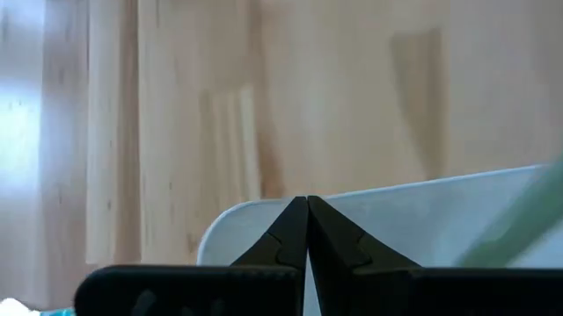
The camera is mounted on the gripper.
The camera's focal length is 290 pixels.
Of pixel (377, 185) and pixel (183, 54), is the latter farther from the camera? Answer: yes
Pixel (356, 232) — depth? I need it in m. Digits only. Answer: 0.074
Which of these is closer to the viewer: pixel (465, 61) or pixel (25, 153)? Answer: pixel (465, 61)
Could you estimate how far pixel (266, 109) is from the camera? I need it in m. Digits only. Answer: 0.191
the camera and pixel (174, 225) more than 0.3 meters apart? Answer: no
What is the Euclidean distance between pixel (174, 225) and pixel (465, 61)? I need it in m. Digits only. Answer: 0.212
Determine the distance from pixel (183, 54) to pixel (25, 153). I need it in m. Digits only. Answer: 0.146
